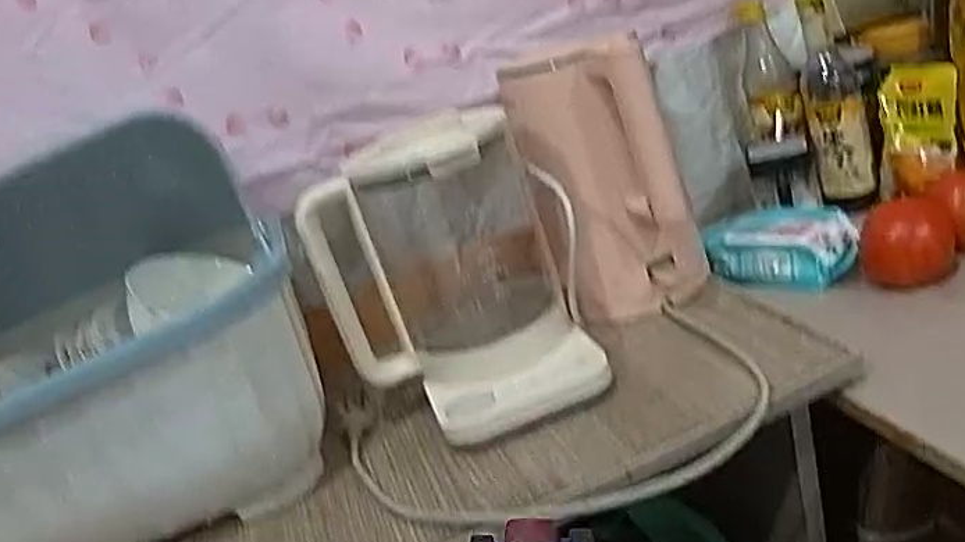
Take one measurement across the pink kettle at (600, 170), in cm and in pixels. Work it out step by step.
Actual size ≈ 24.3 cm
Opposite edges: (564, 50), (646, 317)
Apparent size = √((646 - 564)² + (317 - 50)²) = 279 px
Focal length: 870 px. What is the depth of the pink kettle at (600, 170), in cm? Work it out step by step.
Distance from the camera = focal length · actual size / apparent size = 870 · 24.3 / 279 = 75.8 cm
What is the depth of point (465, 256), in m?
0.705
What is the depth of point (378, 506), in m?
0.611
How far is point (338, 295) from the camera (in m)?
0.663
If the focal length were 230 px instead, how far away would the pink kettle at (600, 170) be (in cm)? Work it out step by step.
Distance from the camera = focal length · actual size / apparent size = 230 · 24.3 / 279 = 20.0 cm
